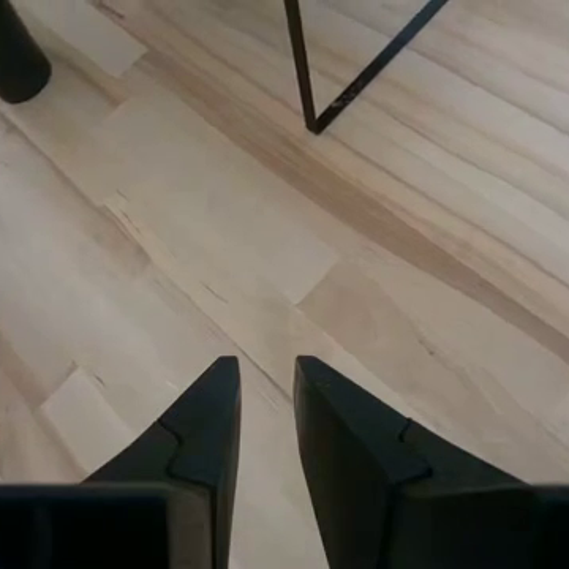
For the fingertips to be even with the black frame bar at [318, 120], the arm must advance 32.2cm.
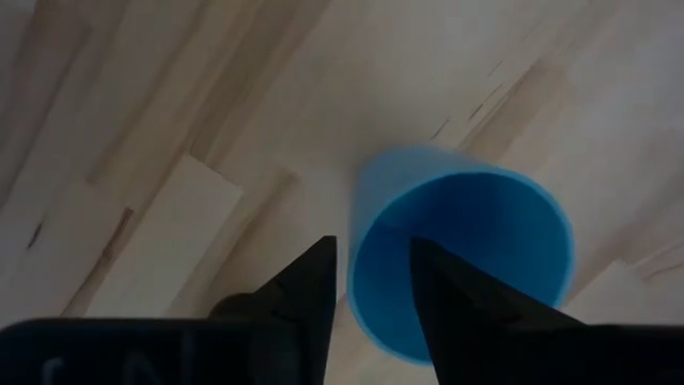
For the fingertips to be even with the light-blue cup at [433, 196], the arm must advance 10.1cm.
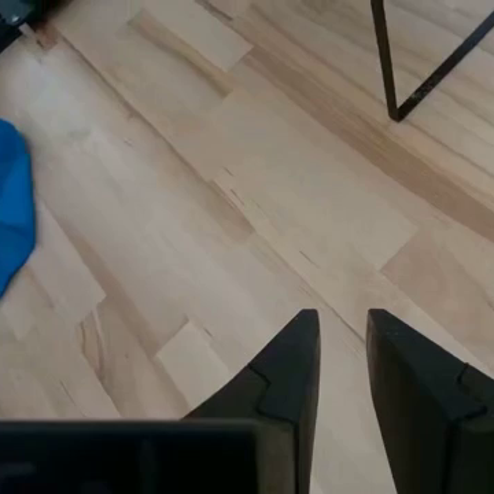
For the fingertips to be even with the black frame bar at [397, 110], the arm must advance 31.4cm.
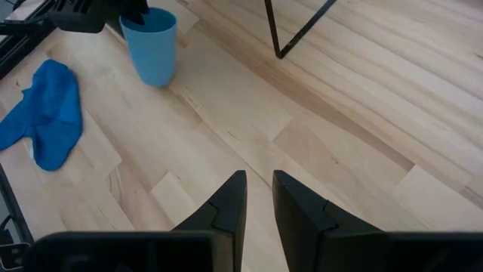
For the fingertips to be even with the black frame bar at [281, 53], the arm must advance 31.9cm.
